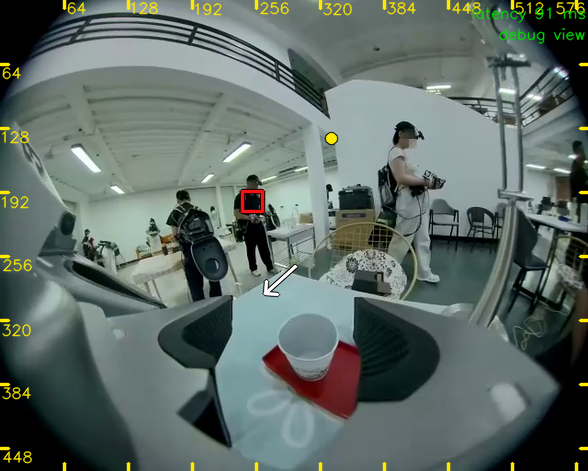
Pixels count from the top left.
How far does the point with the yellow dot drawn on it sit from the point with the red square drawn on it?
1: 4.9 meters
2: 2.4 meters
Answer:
2
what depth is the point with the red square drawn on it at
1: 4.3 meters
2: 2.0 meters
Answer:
2
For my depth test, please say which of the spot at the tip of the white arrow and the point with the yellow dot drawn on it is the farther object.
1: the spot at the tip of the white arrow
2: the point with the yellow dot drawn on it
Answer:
2
